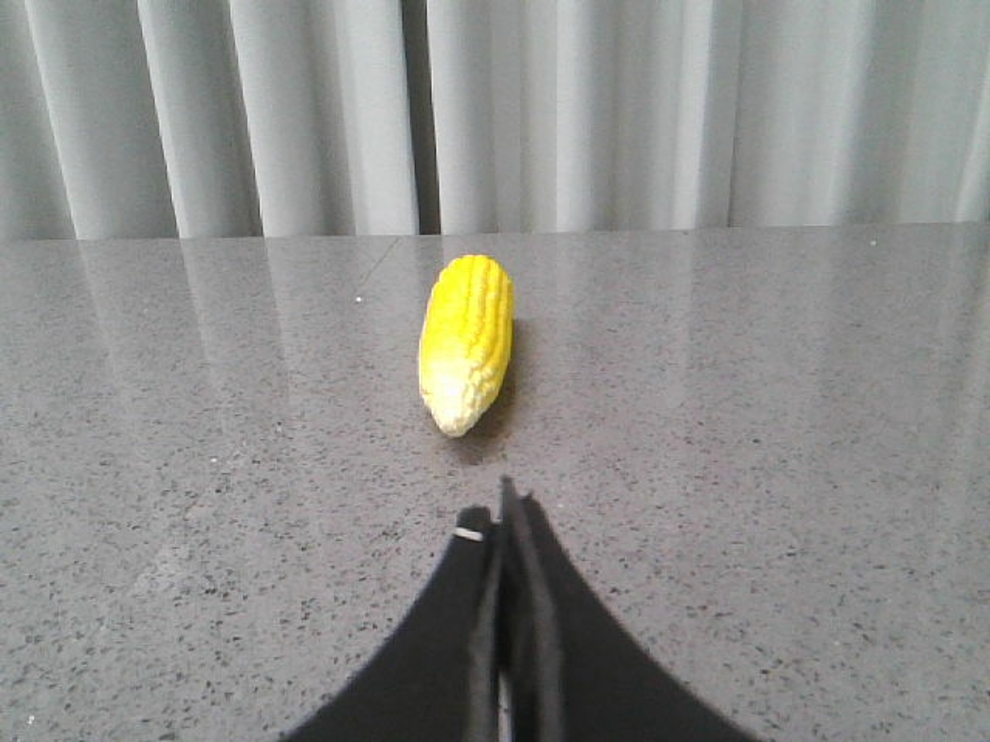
Input: How far should you strafe to line up with the corn at [466, 340] in centimetres? Number only. Count right as positive.
Output: -1.6
Input: What is the remaining forward travel for the fingers to reach the corn at [466, 340] in centimetres? Number only.
Output: 24.0
